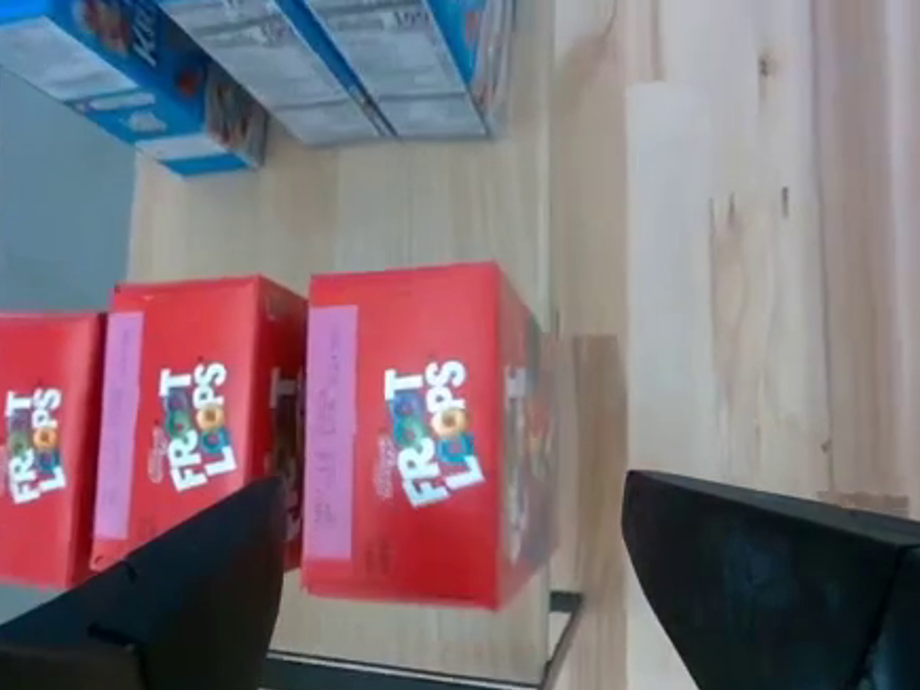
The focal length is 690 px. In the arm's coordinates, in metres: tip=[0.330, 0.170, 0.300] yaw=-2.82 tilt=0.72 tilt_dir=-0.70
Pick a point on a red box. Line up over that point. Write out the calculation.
Red box: pixel (20, 521)
Spot straight below the gripper: (507, 518)
Error right in the picture ≈ -0.124 m
Error up in the picture ≈ 0.001 m
Picture right, in the arm's axes = (cos(yaw), sin(yaw)) = (cos(-2.82), sin(-2.82)) = (-0.949, -0.316)
Picture up, in the arm's axes = (-sin(yaw), cos(yaw)) = (0.316, -0.949)
Move = error right * picture right + error up * picture up = -0.124 * (-0.949, -0.316) + 0.001 * (0.316, -0.949) = (0.118, 0.038) m
Goal = tip + move = (0.330, 0.170) + (0.118, 0.038) = (0.448, 0.208) m
Distance to move = sqrt(0.118^2 + 0.038^2) = 0.124 m
Lined up before the move (within 0.02 m)? 0.124 >= 0.02, so no
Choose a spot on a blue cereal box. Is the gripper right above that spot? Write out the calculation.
Blue cereal box: pixel (424, 45)
Spot straight below the gripper: (507, 518)
Error right in the picture ≈ -0.030 m
Error up in the picture ≈ 0.148 m
Picture right, in the arm's axes = (cos(yaw), sin(yaw)) = (cos(-2.82), sin(-2.82)) = (-0.949, -0.316)
Picture up, in the arm's axes = (-sin(yaw), cos(yaw)) = (0.316, -0.949)
Move = error right * picture right + error up * picture up = -0.030 * (-0.949, -0.316) + 0.148 * (0.316, -0.949) = (0.075, -0.131) m
Goal = tip + move = (0.330, 0.170) + (0.075, -0.131) = (0.405, 0.039) m
Distance to move = sqrt(0.075^2 + (-0.131)^2) = 0.151 m
Lined up (within 0.02 m)? 0.151 >= 0.02, so no
